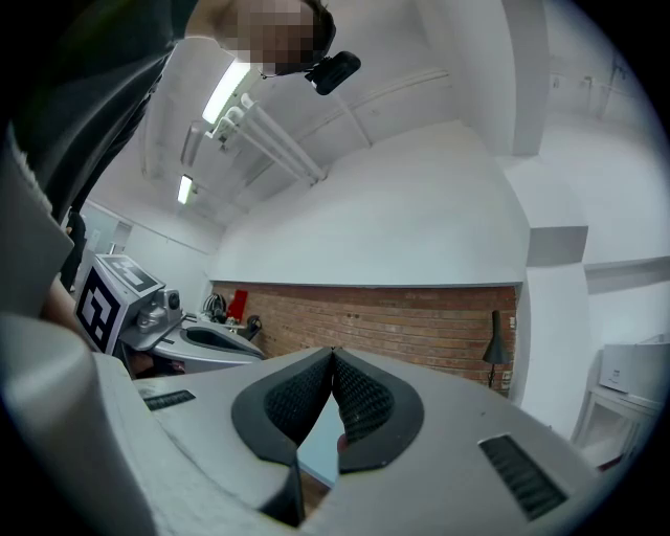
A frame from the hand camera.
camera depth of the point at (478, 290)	77.1 centimeters
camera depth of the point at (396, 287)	101.2 centimeters
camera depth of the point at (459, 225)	82.6 centimeters
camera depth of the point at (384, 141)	150.7 centimeters
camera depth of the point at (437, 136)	111.3 centimeters
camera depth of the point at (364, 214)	131.5 centimeters
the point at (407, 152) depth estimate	126.1 centimeters
